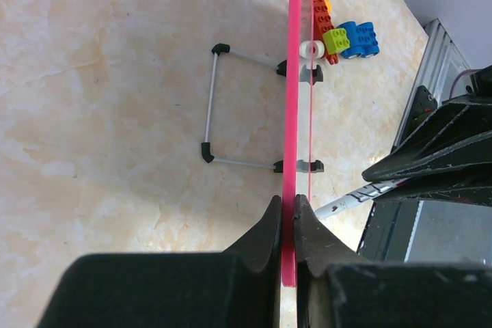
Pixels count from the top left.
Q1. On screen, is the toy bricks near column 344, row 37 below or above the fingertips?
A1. above

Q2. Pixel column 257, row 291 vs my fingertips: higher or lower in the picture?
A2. lower

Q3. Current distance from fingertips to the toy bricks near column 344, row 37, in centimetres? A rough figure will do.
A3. 39 cm

